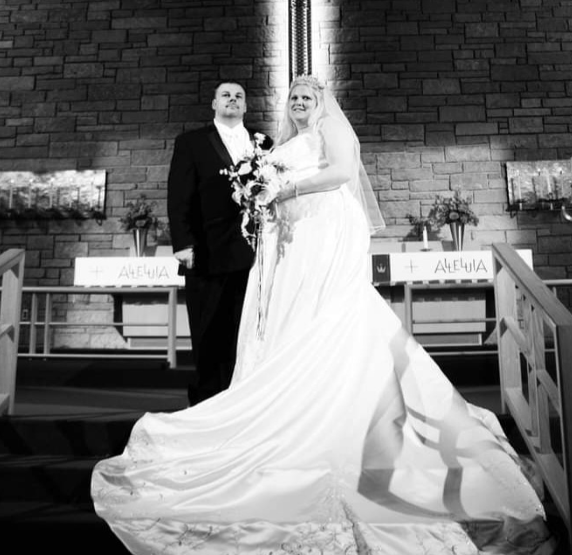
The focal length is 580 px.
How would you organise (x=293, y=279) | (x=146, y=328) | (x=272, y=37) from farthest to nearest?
(x=272, y=37) > (x=146, y=328) > (x=293, y=279)

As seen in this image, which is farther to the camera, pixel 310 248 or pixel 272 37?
pixel 272 37

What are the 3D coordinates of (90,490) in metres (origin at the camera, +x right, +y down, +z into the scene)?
(-0.73, 0.79, 2.14)

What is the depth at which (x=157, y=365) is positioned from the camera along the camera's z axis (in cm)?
421

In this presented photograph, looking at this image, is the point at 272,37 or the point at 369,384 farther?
the point at 272,37

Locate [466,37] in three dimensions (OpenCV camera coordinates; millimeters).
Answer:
(2018, -2676, 6465)

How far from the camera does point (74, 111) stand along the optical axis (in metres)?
6.45

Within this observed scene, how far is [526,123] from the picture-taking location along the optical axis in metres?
6.25

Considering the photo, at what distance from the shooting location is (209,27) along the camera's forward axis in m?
6.57

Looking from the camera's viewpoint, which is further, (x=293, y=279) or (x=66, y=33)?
(x=66, y=33)

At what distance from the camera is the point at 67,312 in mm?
6082

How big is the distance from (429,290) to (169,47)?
13.0 feet

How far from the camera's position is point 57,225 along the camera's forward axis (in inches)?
247

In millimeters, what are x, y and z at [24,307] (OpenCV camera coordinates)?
(-2704, 314, 5992)

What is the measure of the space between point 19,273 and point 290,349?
4.99 ft

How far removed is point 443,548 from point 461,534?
85 mm

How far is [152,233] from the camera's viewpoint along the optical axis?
20.1 feet

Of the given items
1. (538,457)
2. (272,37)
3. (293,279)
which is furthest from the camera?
(272,37)

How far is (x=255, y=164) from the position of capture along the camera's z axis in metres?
2.51

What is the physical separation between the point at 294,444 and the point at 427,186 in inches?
186

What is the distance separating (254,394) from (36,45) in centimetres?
604

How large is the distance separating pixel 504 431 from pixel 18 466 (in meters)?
1.96

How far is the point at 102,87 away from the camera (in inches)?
255
